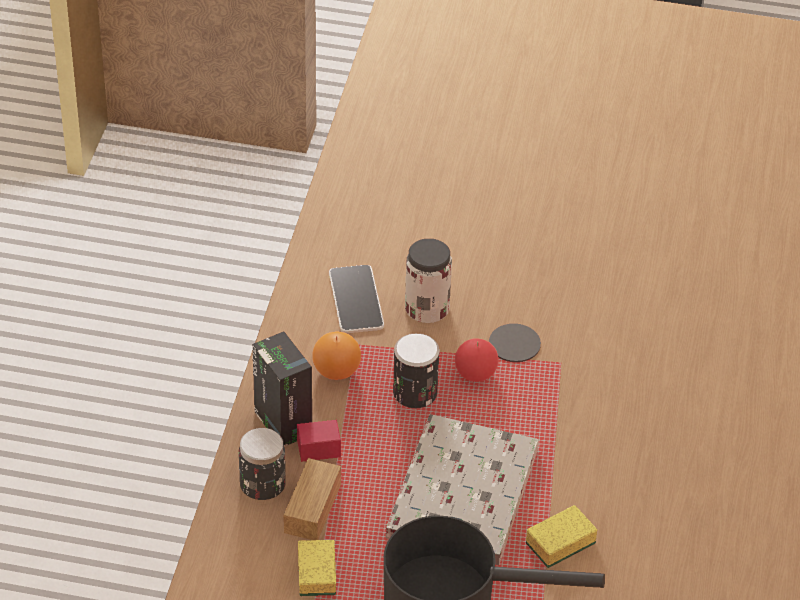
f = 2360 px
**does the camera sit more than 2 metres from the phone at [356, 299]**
yes

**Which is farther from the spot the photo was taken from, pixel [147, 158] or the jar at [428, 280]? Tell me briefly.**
It's pixel [147, 158].

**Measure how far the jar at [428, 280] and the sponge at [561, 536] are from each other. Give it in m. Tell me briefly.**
The distance is about 0.54 metres.

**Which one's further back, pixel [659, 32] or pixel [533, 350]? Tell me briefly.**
It would be pixel [659, 32].

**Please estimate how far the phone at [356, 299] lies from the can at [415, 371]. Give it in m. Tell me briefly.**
About 0.28 metres apart.

